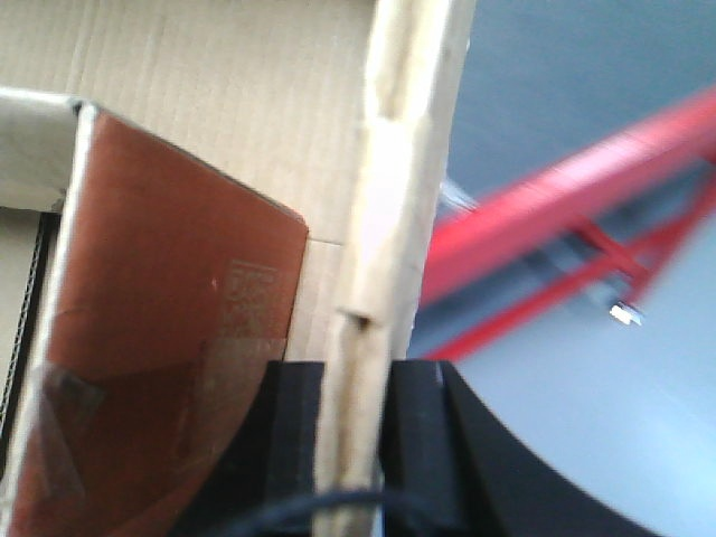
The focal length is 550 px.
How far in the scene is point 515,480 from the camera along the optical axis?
0.07 m

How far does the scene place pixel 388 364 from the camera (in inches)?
3.55

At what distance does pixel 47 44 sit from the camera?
11.10 inches

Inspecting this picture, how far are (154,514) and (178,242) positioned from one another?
0.236 ft

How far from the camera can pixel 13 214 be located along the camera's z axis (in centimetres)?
23.9

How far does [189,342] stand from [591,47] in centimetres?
69.8

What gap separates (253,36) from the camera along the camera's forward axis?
26.9 centimetres

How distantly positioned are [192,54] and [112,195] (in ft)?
0.63

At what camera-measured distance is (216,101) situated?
27.0cm

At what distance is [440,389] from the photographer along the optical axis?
3.74 inches

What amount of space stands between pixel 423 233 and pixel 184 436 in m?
0.09

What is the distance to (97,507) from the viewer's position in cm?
11.7

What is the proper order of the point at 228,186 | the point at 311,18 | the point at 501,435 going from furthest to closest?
the point at 311,18 → the point at 228,186 → the point at 501,435

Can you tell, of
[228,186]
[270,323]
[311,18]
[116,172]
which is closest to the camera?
[116,172]

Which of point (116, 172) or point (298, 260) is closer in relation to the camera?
point (116, 172)

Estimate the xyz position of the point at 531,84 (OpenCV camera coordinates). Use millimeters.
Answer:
(207, -196, 659)

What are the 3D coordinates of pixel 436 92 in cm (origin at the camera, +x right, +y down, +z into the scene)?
(1.4, -2.7, 9.6)

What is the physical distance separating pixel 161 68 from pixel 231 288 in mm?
167

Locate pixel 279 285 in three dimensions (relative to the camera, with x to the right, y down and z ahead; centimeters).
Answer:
(-2.8, 1.3, 19.9)

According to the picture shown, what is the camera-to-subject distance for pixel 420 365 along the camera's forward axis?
10.0 cm

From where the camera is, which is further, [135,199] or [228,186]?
[228,186]

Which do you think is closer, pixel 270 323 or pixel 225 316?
pixel 225 316

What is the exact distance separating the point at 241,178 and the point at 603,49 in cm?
59.7
